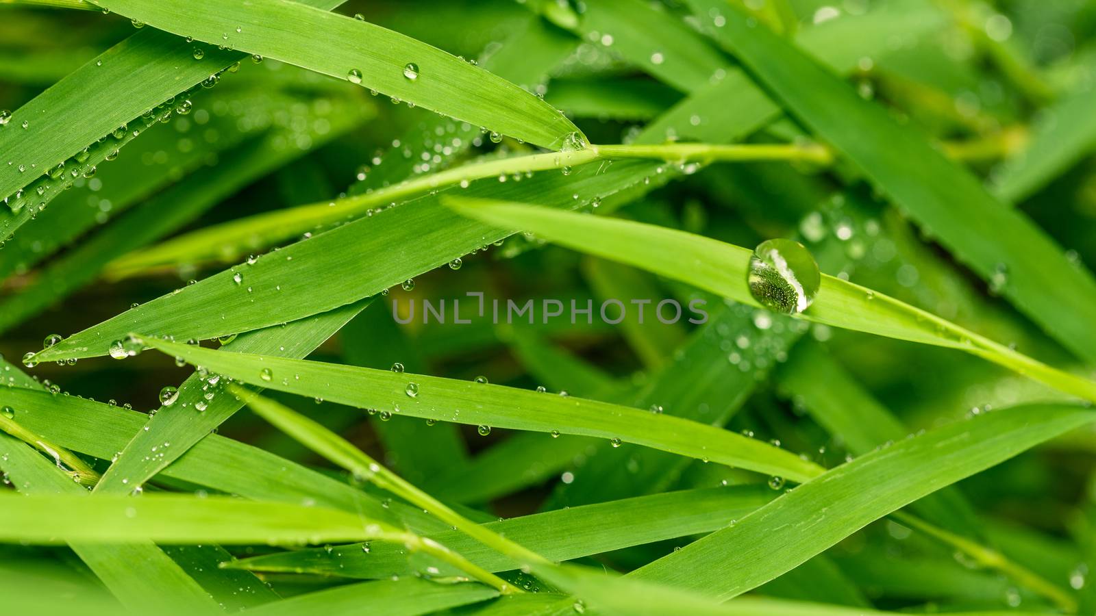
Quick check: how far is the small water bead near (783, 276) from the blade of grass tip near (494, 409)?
20 millimetres.
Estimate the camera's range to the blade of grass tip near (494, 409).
54 millimetres.
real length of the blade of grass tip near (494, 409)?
44 millimetres.
